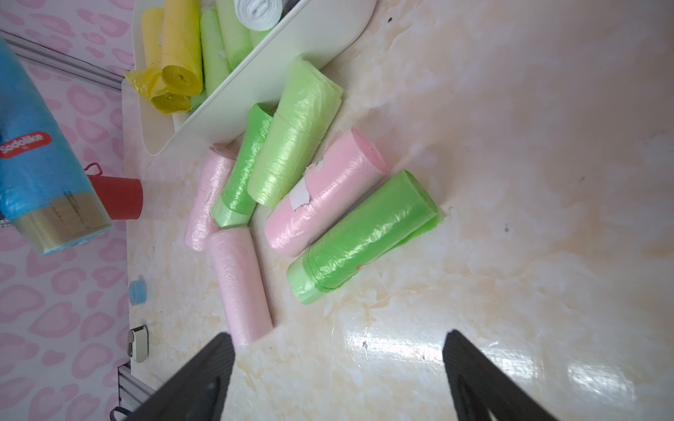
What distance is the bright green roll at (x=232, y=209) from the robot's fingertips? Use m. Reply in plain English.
Straight-line range from the fingertips to the bright green roll at (x=232, y=209): 0.242 metres.
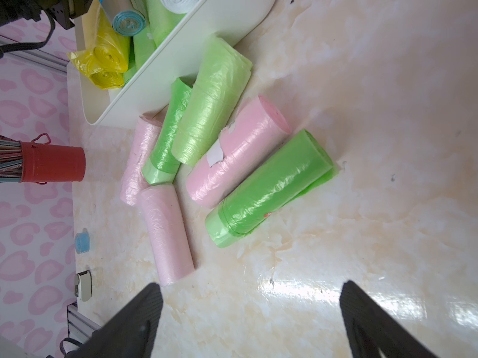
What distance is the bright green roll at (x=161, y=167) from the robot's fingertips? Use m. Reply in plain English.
Straight-line range from the fingertips to the bright green roll at (x=161, y=167): 0.244 metres.
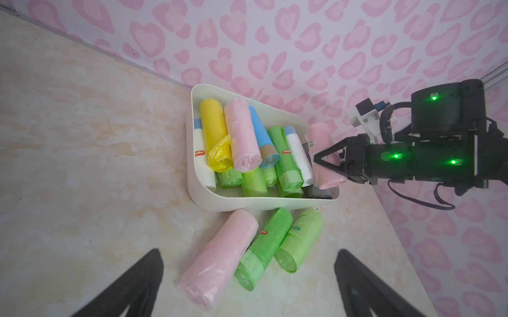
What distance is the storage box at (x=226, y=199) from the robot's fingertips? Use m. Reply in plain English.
Straight-line range from the fingertips to the storage box: 0.178 metres.
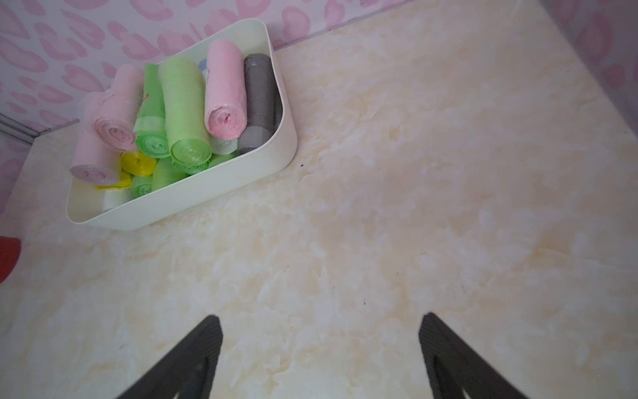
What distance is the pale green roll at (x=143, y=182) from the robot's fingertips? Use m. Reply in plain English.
Straight-line range from the fingertips to the pale green roll at (x=143, y=182): 0.394 metres.
